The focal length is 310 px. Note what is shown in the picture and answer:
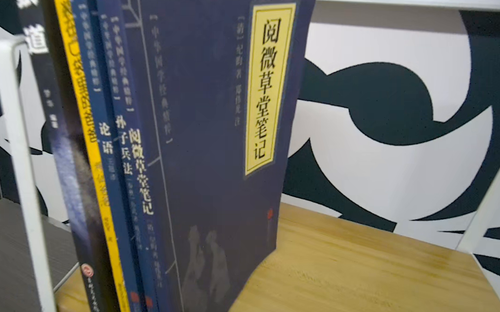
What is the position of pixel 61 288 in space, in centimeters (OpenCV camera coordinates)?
(-12.6, 8.5, 18.5)

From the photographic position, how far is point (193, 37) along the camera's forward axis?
139 millimetres

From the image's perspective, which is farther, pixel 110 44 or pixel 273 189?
pixel 273 189

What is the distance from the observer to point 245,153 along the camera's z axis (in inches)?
7.91

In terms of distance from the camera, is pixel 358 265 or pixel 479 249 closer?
pixel 358 265

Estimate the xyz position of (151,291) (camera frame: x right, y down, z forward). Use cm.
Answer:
(-5.1, 6.7, 15.5)

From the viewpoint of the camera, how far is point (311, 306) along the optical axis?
0.764ft

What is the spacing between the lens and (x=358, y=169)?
42.3cm

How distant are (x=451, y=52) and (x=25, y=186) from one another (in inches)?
15.31

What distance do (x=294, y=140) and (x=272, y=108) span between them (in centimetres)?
21.4

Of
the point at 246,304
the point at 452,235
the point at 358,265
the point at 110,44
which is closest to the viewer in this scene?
the point at 110,44

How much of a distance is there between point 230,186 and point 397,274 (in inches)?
6.72

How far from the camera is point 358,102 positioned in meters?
0.397

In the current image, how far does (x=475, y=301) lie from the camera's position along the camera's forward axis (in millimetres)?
281

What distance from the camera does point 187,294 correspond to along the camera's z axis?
16.2cm

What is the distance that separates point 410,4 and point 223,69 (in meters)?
0.234

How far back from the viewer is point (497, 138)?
38.8 centimetres

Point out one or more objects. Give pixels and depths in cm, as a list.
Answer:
- end navy book (216, 148): 17.1 cm
